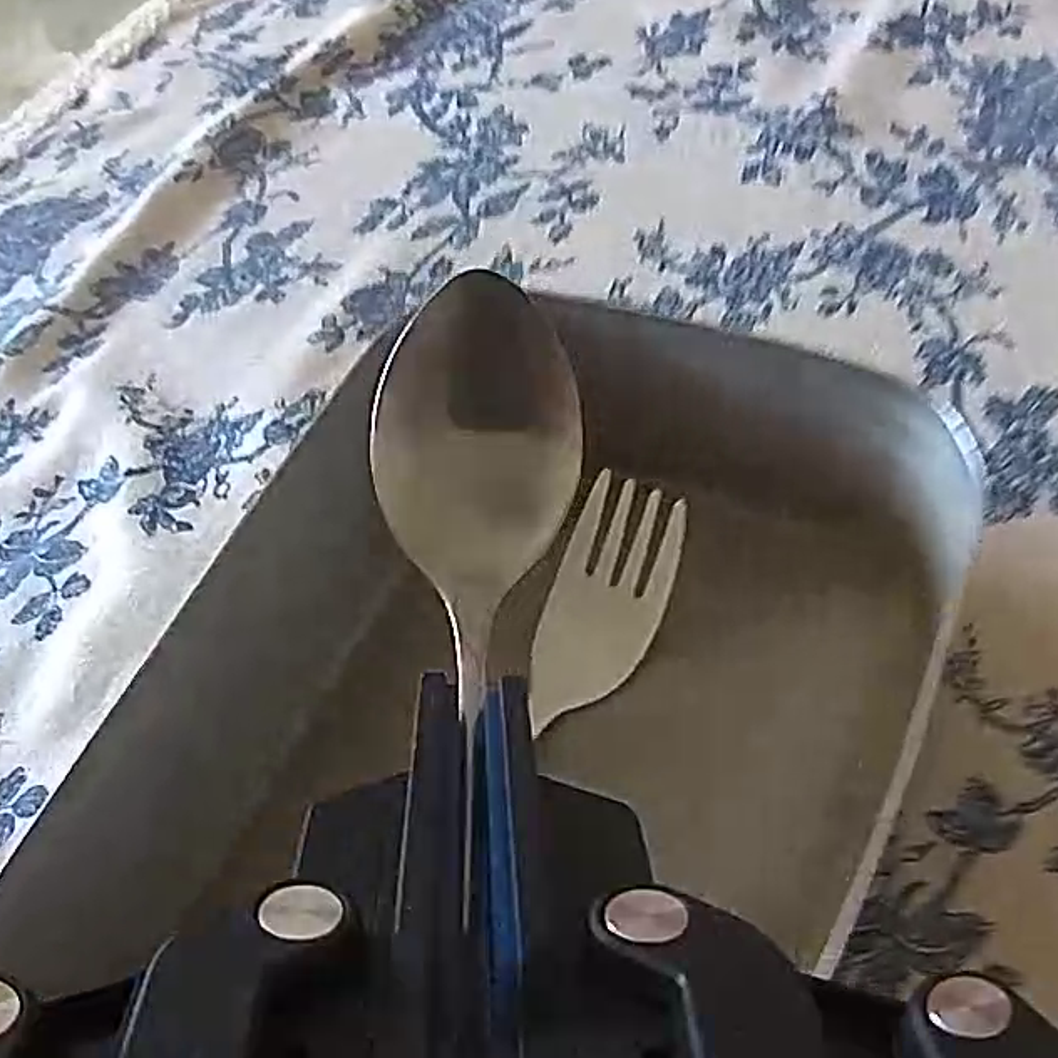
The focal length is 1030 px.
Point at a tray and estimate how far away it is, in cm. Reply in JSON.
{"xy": [767, 735], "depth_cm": 19.3}
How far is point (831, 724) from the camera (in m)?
0.191
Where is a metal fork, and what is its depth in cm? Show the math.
Location: (618, 570)
Edge pixels: (567, 712), (648, 486)
Size in the image = √((648 − 567)² + (712 − 486)²) = 240 px
Physical size ≈ 5.2 cm
Distance from the camera = focal length × physical size ÷ size in the image = 1030 × 5.2 ÷ 240 = 22.3 cm
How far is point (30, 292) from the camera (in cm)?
34.8
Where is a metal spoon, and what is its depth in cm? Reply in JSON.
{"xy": [477, 426], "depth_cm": 15.1}
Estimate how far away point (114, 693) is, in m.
0.233
